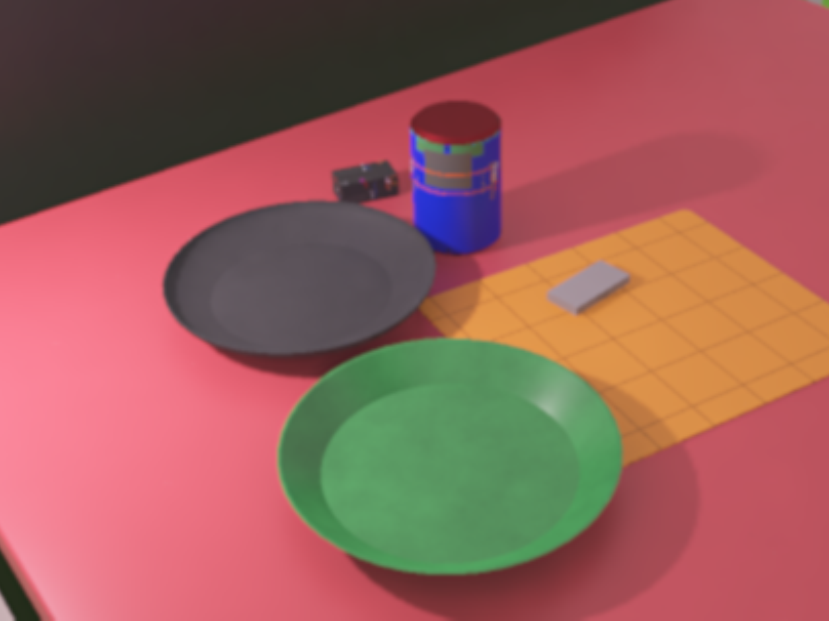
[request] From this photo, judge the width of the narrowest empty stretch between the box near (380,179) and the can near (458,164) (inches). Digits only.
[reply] 1.9
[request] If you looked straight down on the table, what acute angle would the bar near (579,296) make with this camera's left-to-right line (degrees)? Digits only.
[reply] 42
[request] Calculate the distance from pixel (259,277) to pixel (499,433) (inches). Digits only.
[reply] 10.5
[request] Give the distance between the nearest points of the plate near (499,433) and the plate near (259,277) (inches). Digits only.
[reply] 0.6
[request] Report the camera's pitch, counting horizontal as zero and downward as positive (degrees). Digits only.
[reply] 36
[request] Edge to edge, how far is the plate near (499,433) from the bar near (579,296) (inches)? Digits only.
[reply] 3.3
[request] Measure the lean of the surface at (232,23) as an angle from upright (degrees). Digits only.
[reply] 0
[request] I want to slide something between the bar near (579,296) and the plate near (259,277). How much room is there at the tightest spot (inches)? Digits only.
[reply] 3.5
